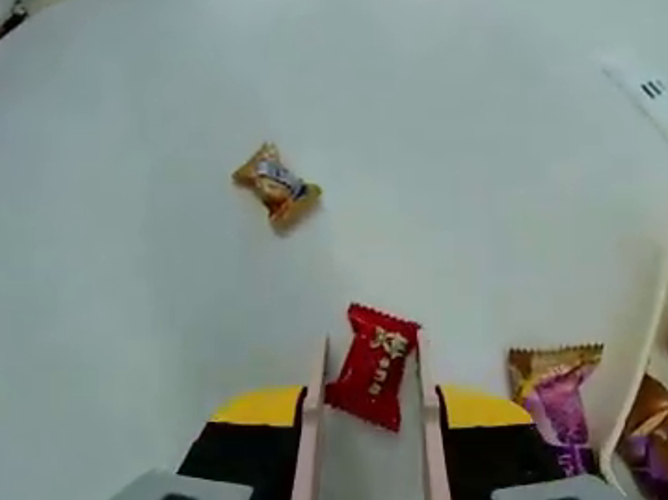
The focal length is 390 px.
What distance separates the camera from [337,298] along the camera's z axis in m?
0.162

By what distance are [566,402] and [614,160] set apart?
13.8cm

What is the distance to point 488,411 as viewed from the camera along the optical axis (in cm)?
8.7

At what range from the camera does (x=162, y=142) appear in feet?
0.683

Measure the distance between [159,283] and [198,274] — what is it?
0.070 feet

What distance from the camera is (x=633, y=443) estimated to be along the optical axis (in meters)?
0.097

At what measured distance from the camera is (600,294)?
147 millimetres

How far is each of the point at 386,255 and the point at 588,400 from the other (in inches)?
4.33

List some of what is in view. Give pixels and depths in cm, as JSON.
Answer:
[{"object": "purple packet", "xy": [562, 394], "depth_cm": 12.0}, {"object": "orange-wrapped snack", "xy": [276, 186], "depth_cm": 17.8}, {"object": "red snack packet", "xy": [374, 365], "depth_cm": 14.2}, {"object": "white table", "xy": [423, 80], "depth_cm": 20.5}]

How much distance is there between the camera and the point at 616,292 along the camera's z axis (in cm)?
14.6

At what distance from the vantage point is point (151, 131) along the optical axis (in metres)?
0.214

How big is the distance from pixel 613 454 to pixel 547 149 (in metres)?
0.153

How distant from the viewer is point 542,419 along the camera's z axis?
11.9 centimetres

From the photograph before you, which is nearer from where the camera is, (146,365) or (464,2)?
(146,365)

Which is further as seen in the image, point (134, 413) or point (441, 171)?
point (441, 171)

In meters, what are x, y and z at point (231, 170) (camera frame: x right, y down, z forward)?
(-0.053, -0.040, 0.194)

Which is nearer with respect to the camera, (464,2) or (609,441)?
(609,441)

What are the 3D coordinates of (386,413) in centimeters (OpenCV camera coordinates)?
(1.8, 6.1, 13.6)
